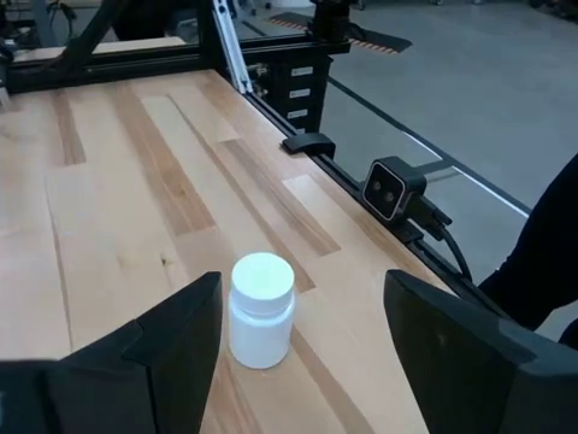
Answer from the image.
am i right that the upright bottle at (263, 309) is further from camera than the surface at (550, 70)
no

